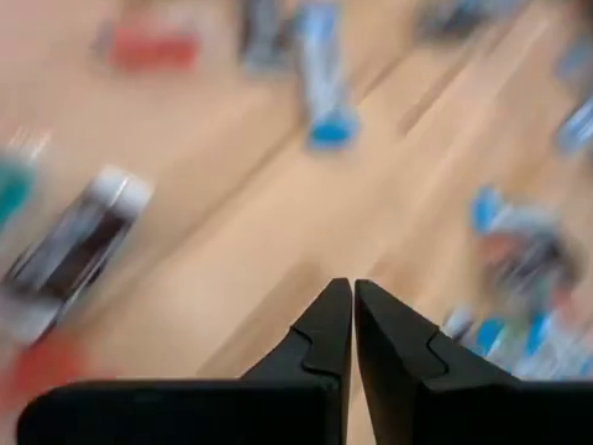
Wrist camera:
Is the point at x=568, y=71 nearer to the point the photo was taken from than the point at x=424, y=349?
no
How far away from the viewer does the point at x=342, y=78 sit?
28.4 cm
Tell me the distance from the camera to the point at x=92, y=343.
18.2 cm
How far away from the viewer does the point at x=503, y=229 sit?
34.0 cm
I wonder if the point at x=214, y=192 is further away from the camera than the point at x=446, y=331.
no
